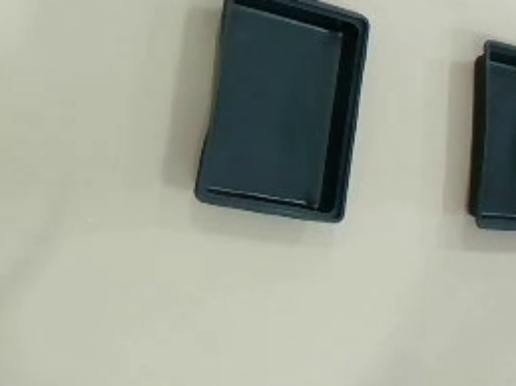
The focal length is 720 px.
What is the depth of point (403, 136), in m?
0.674
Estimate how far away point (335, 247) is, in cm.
65.2
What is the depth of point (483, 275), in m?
0.715
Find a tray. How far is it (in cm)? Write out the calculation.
Position in the image: (289, 48)
Opposite edges: (216, 91), (356, 113)
Apparent span = √((356 - 216)² + (113 - 91)²) = 142 px
Real span ≈ 12.6 cm
Depth = focal length × real span / apparent span = 720 × 12.6 / 142 = 63.9 cm
